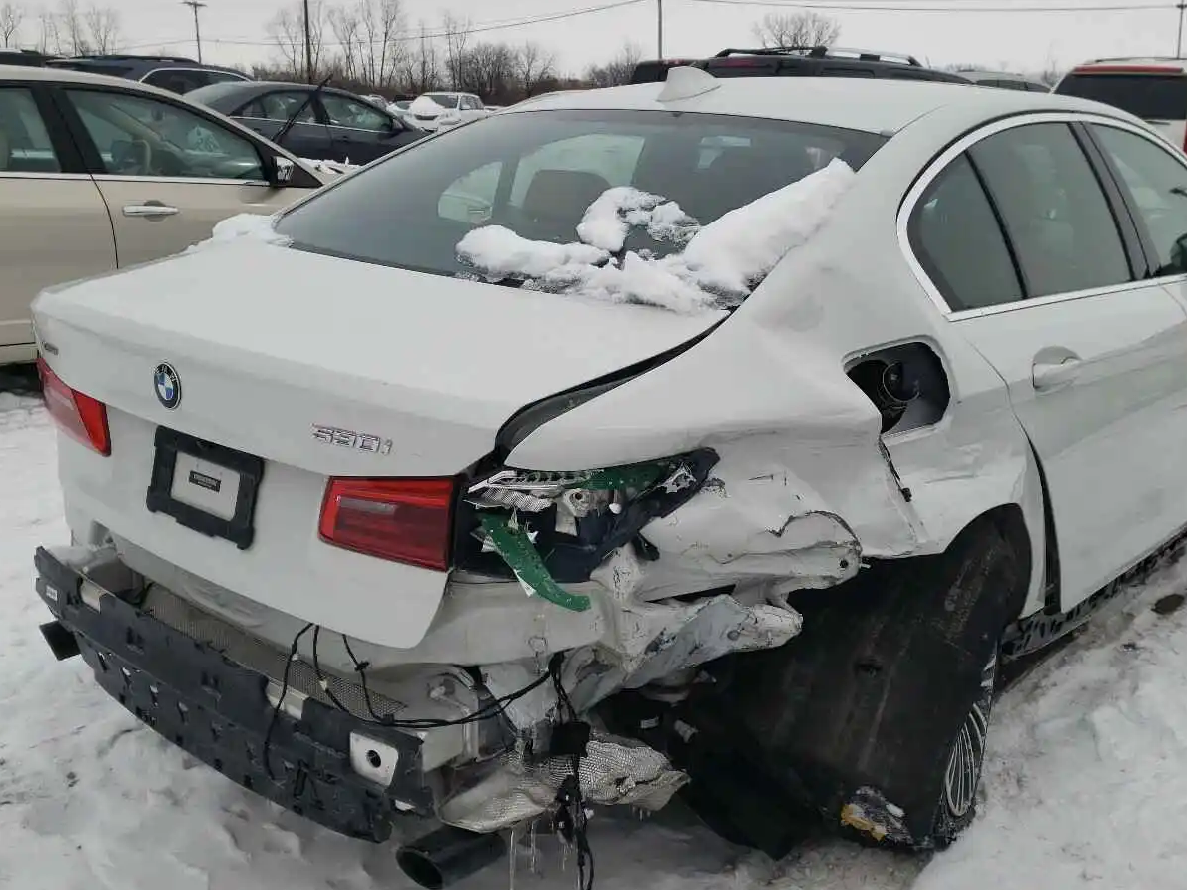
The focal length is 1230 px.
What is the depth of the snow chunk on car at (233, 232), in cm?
324.6
